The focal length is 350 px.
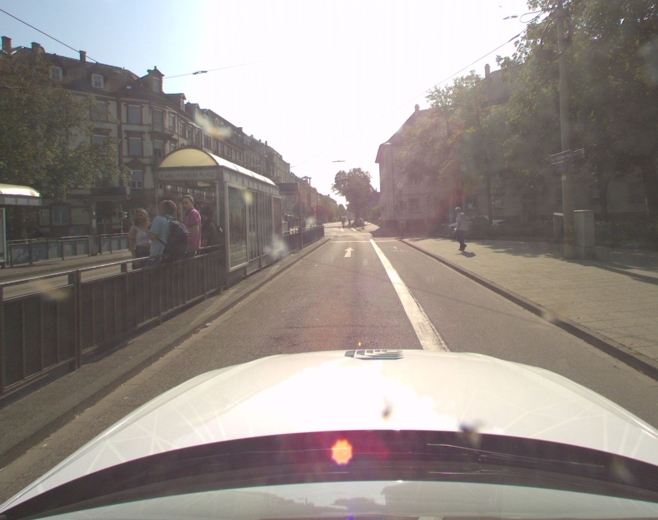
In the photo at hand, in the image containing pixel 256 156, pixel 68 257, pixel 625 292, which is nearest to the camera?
pixel 625 292

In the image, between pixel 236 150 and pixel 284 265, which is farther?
pixel 236 150

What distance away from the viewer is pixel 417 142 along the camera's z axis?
32999 mm

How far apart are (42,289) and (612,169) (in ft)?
68.5

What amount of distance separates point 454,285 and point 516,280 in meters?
1.34

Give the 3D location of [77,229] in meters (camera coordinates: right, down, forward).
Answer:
(-25.16, -3.24, 38.99)

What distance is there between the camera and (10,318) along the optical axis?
696 centimetres

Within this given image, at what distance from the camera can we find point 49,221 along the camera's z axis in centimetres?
3817

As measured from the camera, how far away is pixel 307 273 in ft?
34.4

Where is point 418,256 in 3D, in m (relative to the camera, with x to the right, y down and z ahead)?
(3.62, -0.15, 13.84)

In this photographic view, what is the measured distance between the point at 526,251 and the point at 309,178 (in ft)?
44.5

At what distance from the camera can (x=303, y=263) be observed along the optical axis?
1275 cm

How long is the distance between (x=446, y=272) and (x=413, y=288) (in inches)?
105

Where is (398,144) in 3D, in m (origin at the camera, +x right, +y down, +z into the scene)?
(8.45, -13.65, 40.52)

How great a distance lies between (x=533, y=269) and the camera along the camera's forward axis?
332 inches

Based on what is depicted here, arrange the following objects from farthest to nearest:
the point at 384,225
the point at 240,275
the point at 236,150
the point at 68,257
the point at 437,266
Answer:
the point at 236,150
the point at 384,225
the point at 68,257
the point at 437,266
the point at 240,275

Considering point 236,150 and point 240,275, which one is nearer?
point 240,275

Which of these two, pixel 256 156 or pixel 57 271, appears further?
pixel 256 156

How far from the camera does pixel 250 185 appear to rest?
9.35 m

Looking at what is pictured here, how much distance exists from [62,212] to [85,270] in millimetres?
30674

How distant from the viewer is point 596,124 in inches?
423

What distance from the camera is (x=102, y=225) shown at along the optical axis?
40431mm

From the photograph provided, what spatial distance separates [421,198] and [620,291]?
3623cm
